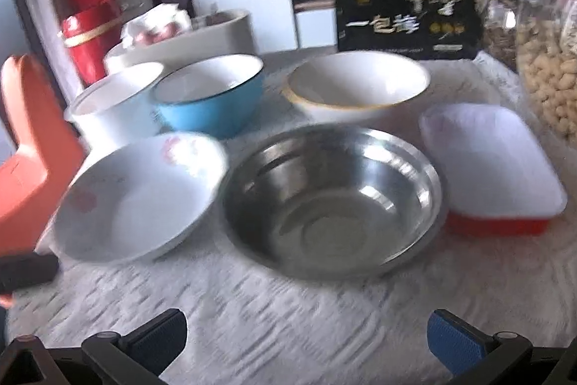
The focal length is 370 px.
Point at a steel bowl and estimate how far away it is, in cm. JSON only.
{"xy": [332, 199], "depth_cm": 32.0}
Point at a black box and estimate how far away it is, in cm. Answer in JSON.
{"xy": [405, 10], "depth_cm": 49.4}
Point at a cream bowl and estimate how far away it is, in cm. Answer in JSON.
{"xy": [358, 86], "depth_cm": 42.0}
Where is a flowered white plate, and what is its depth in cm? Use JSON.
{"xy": [139, 201], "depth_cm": 35.6}
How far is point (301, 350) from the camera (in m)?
0.23
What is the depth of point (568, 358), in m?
0.07
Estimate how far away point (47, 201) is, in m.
0.64
